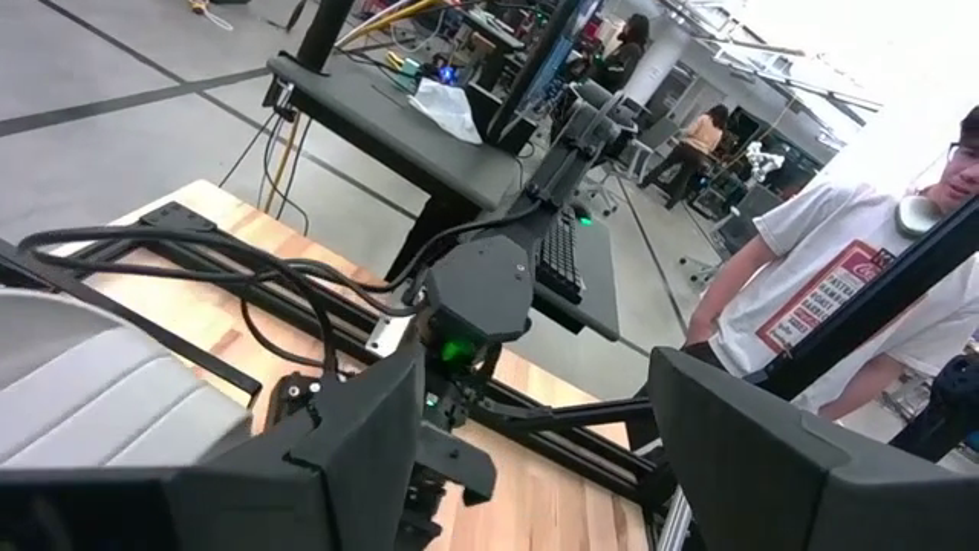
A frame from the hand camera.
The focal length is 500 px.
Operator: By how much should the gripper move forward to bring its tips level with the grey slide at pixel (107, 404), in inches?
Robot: 2.7 inches.
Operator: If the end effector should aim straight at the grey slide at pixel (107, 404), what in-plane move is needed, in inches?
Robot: Left by 6.5 inches / down by 2.3 inches.
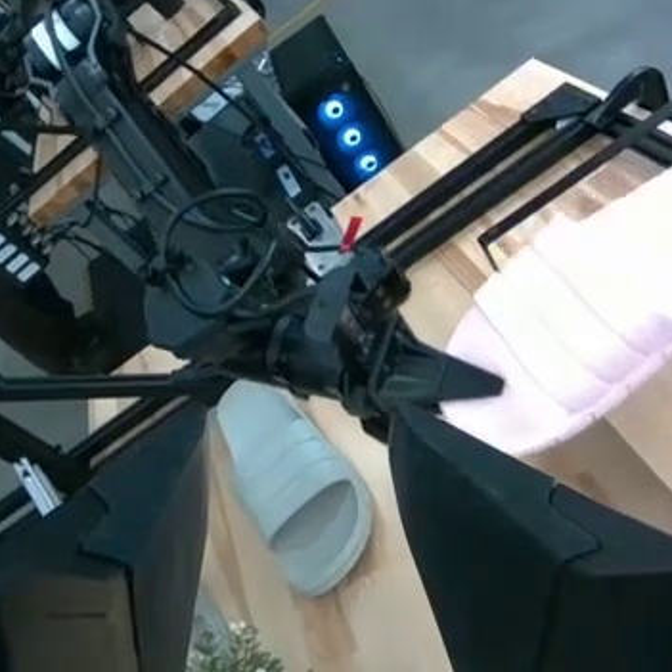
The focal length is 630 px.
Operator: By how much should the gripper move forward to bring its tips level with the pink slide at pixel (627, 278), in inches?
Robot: 8.7 inches.
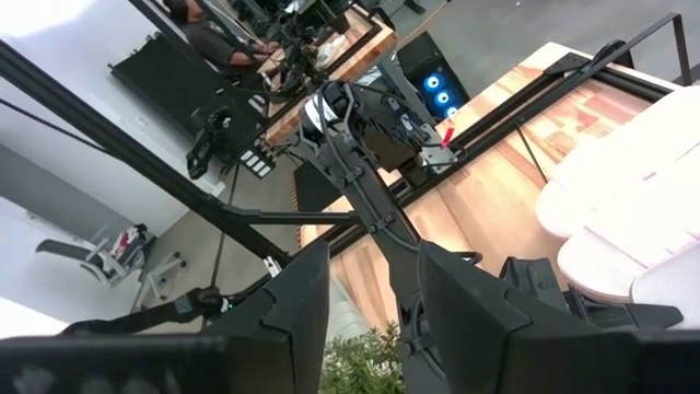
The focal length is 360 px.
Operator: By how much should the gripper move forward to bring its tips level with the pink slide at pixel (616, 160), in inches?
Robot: 12.5 inches.
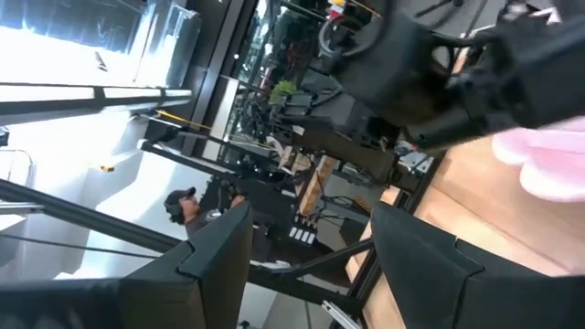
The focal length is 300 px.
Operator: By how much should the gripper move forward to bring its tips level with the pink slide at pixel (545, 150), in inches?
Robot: 9.4 inches.
